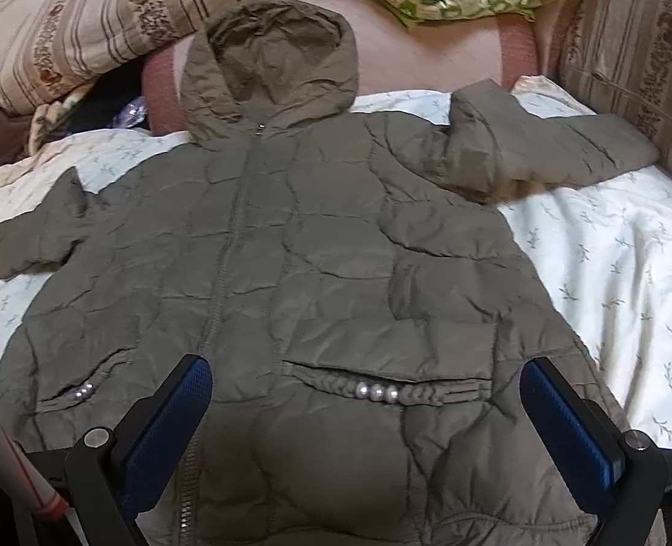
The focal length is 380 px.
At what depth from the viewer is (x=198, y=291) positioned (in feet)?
1.018

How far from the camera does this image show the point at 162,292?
31.0 centimetres

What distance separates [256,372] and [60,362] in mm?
199

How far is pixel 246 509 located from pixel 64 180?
49.6 cm

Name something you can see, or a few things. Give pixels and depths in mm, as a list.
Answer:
- olive quilted hooded jacket (300, 268): 313 mm
- white printed quilt (647, 268): 266 mm
- beaded pocket (379, 393): 218 mm
- striped pillow (141, 0): 481 mm
- pink cushion (434, 55): 577 mm

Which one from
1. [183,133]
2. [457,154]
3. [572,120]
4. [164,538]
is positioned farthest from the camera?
[183,133]

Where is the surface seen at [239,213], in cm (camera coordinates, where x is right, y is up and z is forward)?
(-10.6, 6.3, 39.5)

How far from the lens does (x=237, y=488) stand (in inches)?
7.55

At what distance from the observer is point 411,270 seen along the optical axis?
11.11 inches

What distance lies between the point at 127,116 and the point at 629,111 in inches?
38.41

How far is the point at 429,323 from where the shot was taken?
232 millimetres

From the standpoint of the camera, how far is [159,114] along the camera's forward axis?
2.091 feet

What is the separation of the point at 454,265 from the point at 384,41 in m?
0.502

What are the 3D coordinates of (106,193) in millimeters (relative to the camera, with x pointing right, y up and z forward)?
(-348, 112, 478)

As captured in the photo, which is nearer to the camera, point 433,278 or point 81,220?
point 433,278

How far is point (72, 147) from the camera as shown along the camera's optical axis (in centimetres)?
61.7

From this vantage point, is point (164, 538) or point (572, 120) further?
point (572, 120)

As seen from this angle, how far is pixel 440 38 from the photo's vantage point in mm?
559
